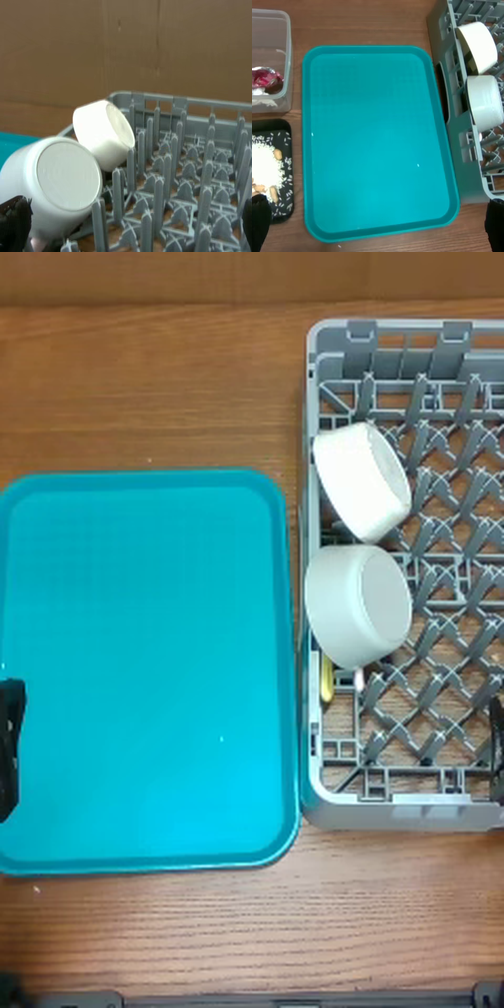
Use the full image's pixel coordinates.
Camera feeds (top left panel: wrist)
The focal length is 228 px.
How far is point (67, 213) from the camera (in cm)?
23.1
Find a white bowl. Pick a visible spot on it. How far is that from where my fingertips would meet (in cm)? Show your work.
Where the fingertips would meet: at (136, 208), depth ≈ 9.5 cm
White bowl: at (58, 178), depth ≈ 24.3 cm
Ahead = object depth − fingertip depth = 24.3 − 9.5 = 14.8 cm
Right of the fingertips ≈ -8.4 cm
Down from the fingertips ≈ 2.2 cm
Straight-line distance = √(ahead² + right² + down²) = √(14.8² + (-8.4)² + 2.2²) = 17.2 cm
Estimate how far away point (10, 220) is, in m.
0.080
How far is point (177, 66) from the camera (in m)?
0.579
